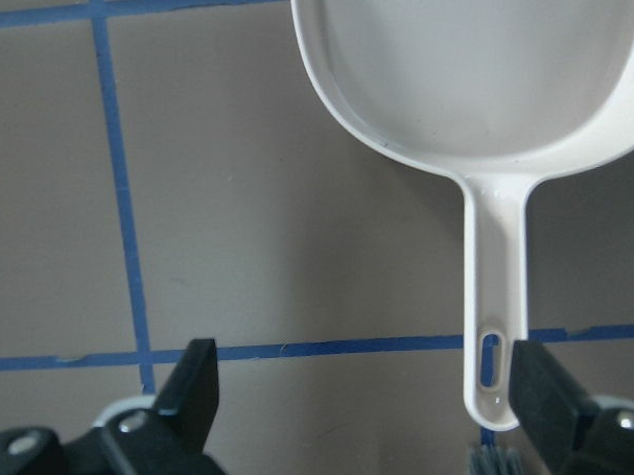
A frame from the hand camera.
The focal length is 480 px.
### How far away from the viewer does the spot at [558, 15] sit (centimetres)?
Approx. 28.7 cm

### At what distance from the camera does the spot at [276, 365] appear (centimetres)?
Approx. 32.9 cm

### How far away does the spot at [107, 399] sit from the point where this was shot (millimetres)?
Approx. 337 mm

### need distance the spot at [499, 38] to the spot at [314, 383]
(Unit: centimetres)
Approx. 25.1 cm

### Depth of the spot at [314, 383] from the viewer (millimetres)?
Approx. 329 mm

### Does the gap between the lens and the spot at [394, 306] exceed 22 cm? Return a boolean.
True

